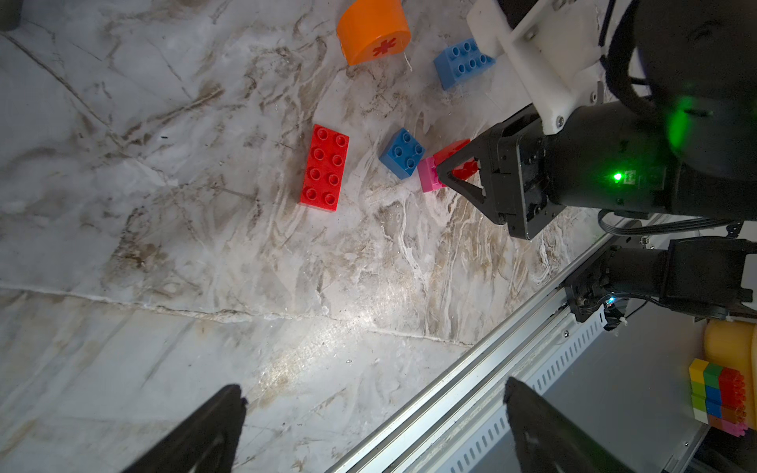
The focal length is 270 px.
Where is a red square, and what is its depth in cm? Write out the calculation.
Pixel: (321, 188)
Endpoints: (317, 207), (332, 130)
Size in pixels = sqrt((332 - 317)^2 + (207 - 130)^2) = 78 px
Actual size ≈ 6.4 cm
Distance = focal length * actual size / size in pixels = 270 * 6.4 / 78 = 22.2 cm
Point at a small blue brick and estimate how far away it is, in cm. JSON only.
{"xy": [461, 61], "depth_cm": 27.9}
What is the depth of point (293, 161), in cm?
23.6
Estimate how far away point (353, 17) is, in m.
0.227
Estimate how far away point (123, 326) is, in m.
0.195
